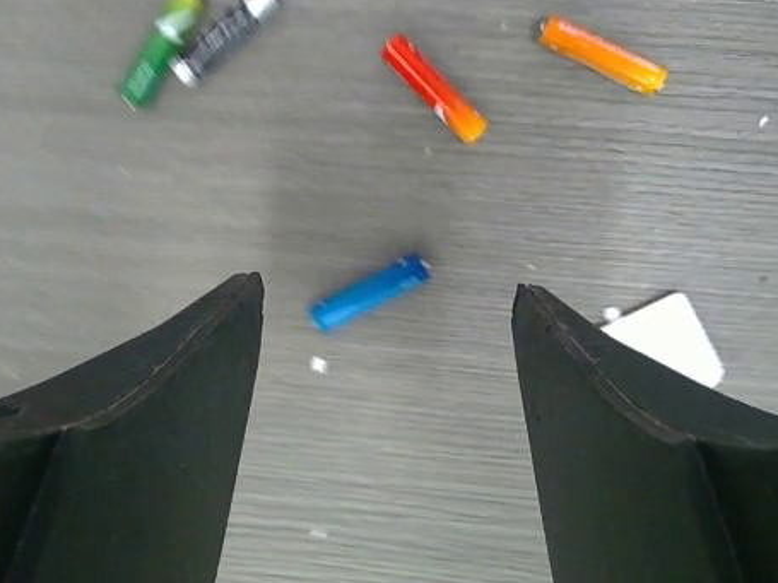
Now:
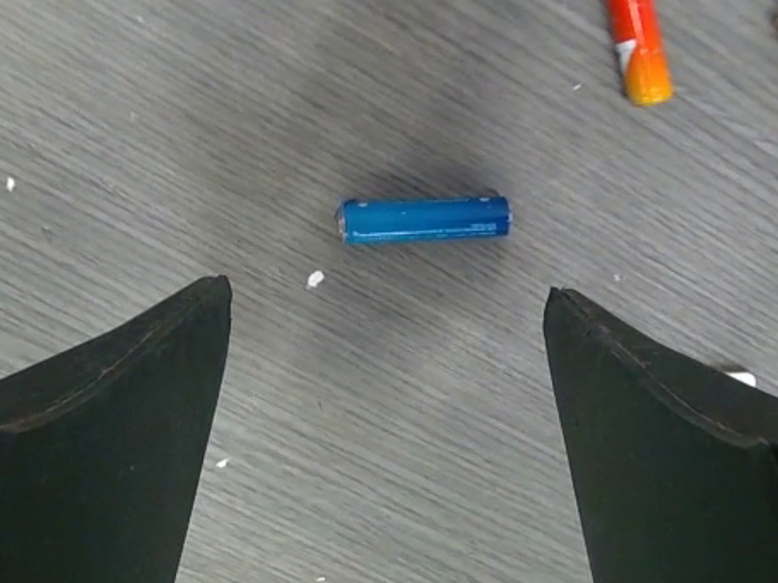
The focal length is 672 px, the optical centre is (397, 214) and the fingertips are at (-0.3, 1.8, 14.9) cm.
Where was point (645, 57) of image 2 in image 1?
[452, 112]
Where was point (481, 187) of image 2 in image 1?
[397, 248]
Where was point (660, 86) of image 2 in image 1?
[477, 124]
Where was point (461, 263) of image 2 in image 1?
[412, 307]
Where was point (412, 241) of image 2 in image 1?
[368, 309]
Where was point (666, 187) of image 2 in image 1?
[529, 186]
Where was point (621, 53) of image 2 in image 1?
[440, 117]
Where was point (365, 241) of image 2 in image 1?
[337, 323]
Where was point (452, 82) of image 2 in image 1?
[343, 189]
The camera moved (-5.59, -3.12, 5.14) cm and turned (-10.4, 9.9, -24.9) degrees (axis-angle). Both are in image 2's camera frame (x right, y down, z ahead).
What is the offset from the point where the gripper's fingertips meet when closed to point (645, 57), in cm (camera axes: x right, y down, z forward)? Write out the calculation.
Match in image 1: (452, 112)
Lens distortion: small
With the camera's turn undone = (452, 112) rotated by (10.4, -9.9, 24.9) degrees = (405, -4)
Shift in x = 405 − 645 = -240 px
Pixels from centre = 405 − 397 = 8 px
Depth = (focal length × move right − pixels from centre × move ahead) / shift = (672 × (-5.59) − 8 × 5.14) / (-240) = (-3756.48 − 41.12) / (-240) = -3797.6 / (-240) = 15.8 cm
Right of the camera = (x − centre x) × depth / focal length = (645 − 397) × 15.8 / 672 = 5.8 cm
Down from the camera = (y − centre y) × depth / focal length = (57 − 214) × 15.8 / 672 = -3.7 cm
From the fingertips = (right, down, depth) − fingertips = (5.8, -3.7, 15.8) − (-0.3, 1.8, 14.9) = (6.1, -5.5, 0.9) cm
If I closed now, would that point be between the fingertips? no
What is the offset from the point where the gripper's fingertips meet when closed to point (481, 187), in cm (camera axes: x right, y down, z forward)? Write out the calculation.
Match in image 1: (397, 248)
Lens distortion: small
With the camera's turn undone = (397, 248) rotated by (10.4, -9.9, 24.9) degrees = (295, 100)
Shift in x = 295 − 481 = -186 px
Pixels from centre = 295 − 397 = -102 px
Depth = (focal length × move right − pixels from centre × move ahead) / shift = (672 × (-5.59) − (-102) × 5.14) / (-186) = (-3756.48 − (-524.28)) / (-186) = -3232.2 / (-186) = 17.4 cm
Right of the camera = (x − centre x) × depth / focal length = (481 − 397) × 17.4 / 672 = 2.2 cm
Down from the camera = (y − centre y) × depth / focal length = (187 − 214) × 17.4 / 672 = -0.7 cm
From the fingertips = (right, down, depth) − fingertips = (2.2, -0.7, 17.4) − (-0.3, 1.8, 14.9) = (2.5, -2.5, 2.5) cm
If I closed now, would that point be between the fingertips? no
